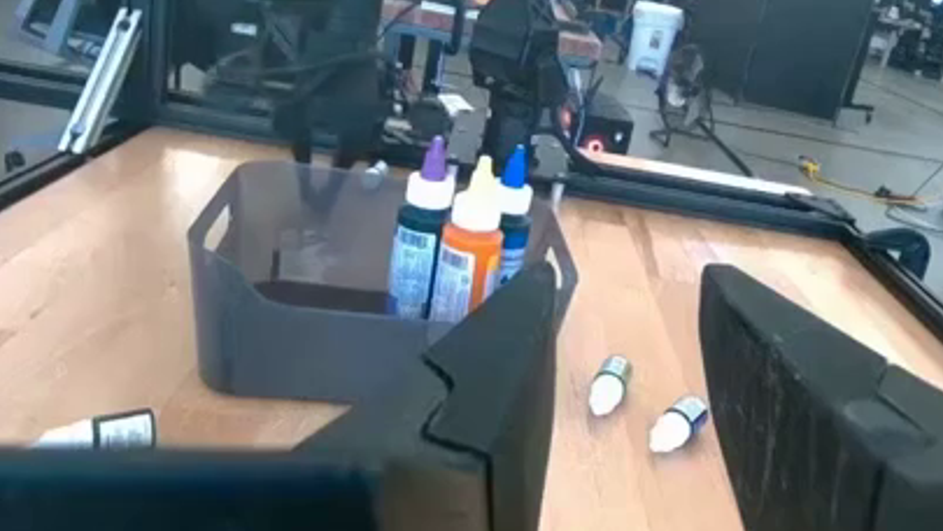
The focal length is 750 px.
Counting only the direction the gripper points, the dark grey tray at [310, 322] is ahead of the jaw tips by 21.5 cm.
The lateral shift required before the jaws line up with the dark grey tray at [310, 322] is 12.6 cm left.
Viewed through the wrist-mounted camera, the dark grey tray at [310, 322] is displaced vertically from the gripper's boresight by 13.3 cm down.
